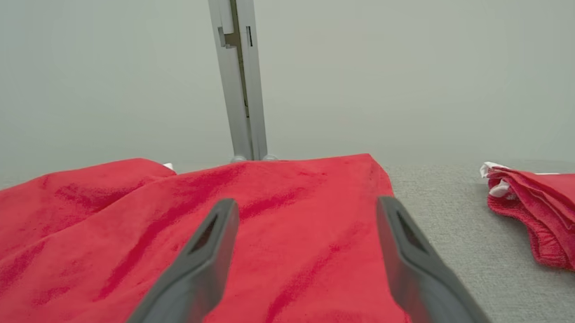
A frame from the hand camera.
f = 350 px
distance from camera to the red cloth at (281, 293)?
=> 0.226 m
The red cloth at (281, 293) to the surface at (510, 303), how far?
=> 0.156 m
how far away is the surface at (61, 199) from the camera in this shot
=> 0.300 m
